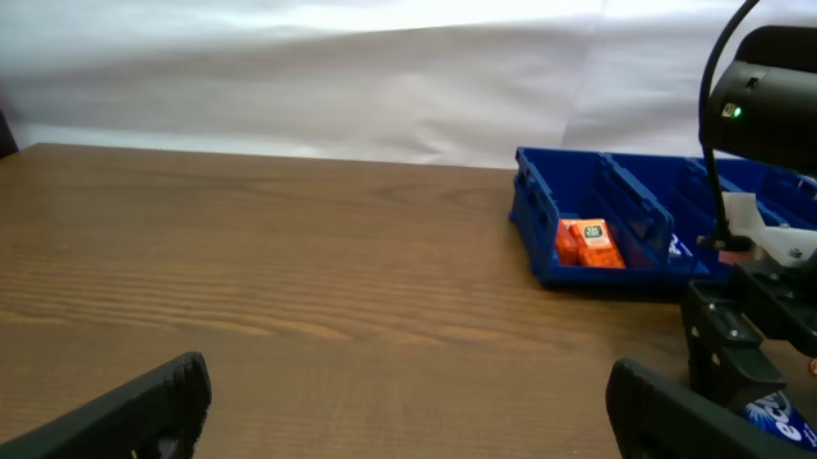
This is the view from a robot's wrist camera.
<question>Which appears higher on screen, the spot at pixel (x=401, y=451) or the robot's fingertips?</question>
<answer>The robot's fingertips</answer>
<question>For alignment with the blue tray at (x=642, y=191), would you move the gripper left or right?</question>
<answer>right</answer>
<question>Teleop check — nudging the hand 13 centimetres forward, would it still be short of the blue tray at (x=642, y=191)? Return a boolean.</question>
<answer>True</answer>
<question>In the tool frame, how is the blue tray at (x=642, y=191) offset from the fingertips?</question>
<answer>Right by 20.7 centimetres, down by 6.5 centimetres, forward by 30.2 centimetres</answer>
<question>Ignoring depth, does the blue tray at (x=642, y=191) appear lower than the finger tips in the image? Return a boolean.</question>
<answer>False</answer>
